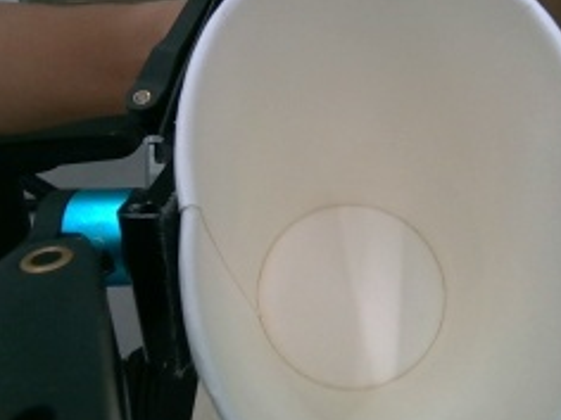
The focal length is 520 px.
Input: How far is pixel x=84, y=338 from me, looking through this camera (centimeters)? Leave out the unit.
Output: 5.5
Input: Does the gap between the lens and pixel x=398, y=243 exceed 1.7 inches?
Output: yep
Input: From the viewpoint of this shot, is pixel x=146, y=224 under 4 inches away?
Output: yep
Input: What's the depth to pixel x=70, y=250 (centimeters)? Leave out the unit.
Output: 6.7
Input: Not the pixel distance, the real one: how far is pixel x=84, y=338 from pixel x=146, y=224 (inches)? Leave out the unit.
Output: 0.7
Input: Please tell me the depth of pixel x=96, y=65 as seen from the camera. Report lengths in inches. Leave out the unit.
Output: 13.3
